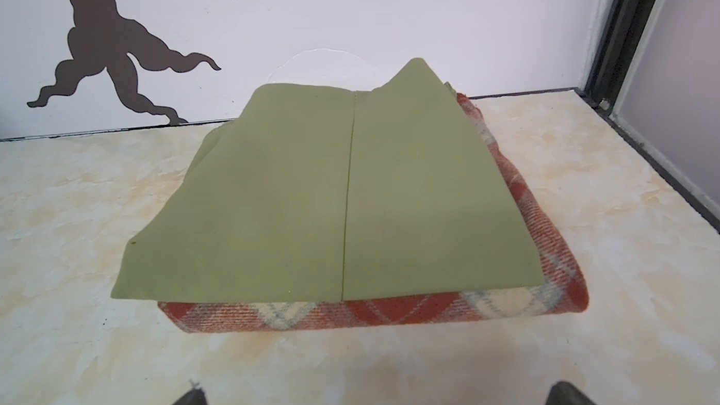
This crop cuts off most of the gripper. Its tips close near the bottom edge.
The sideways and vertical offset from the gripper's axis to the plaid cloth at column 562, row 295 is 11 cm right and 4 cm down.
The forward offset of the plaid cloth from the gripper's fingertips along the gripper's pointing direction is 9 cm.
